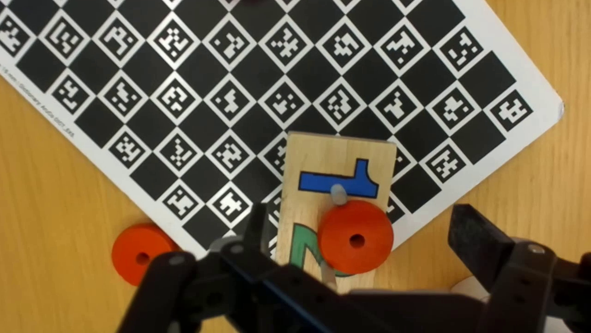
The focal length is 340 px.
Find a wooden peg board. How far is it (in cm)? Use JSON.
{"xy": [321, 154], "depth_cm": 16.3}
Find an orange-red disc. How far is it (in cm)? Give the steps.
Pixel: (356, 234)
Endpoints: (320, 250), (390, 224)
Span in the image = sqrt((390 - 320)**2 + (250 - 224)**2) = 75 px
True span ~ 3.6 cm
Distance = focal length * true span / span in the image = 340 * 3.6 / 75 = 16.3 cm
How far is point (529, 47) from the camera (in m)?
0.181
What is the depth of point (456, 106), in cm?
16.8
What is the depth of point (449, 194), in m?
0.178
